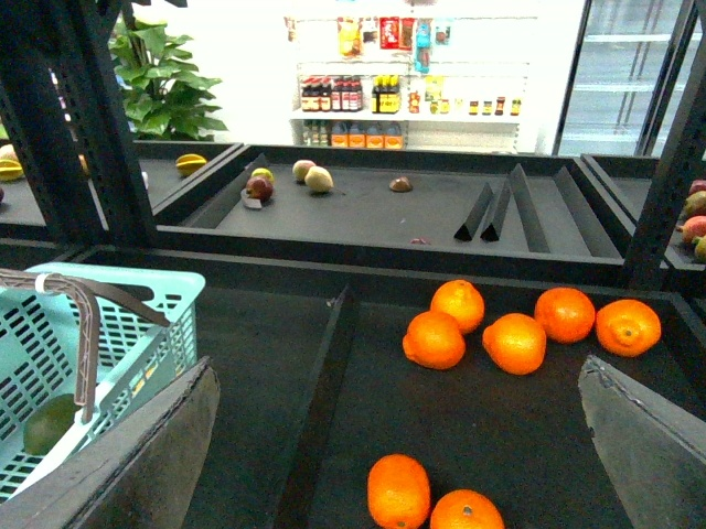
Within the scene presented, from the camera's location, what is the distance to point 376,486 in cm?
48.9

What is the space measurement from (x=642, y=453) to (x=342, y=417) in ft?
1.928

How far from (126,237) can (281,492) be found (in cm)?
69.4

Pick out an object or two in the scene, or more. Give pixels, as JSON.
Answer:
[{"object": "basket", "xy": [145, 332]}]

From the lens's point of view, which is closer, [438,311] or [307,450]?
[307,450]

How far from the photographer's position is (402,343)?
755 millimetres

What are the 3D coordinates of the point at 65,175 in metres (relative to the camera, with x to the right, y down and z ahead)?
(-0.588, -0.192, 0.888)

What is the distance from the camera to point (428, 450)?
58.0 centimetres

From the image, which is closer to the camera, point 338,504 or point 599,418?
point 599,418

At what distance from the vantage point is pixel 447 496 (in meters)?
0.476

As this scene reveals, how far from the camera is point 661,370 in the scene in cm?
67.1

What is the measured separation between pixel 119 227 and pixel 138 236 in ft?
0.134

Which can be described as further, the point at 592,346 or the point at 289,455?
the point at 592,346

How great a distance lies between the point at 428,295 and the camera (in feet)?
2.729

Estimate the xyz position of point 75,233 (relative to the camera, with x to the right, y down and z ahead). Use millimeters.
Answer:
(-594, -79, 930)

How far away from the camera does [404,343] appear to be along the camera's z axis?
2.417 ft

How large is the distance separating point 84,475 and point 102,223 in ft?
3.435

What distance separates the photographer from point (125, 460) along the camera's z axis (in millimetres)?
68
